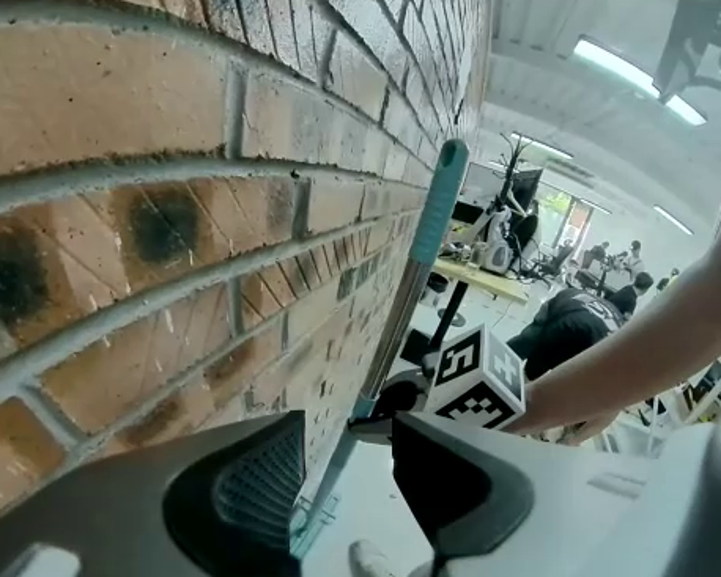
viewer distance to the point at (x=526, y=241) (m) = 1.40
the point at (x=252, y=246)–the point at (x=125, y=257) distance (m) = 0.08
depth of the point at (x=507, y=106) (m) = 2.89
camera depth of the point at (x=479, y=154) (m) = 3.64
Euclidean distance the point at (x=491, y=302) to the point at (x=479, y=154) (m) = 2.65
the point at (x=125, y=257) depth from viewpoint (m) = 0.07
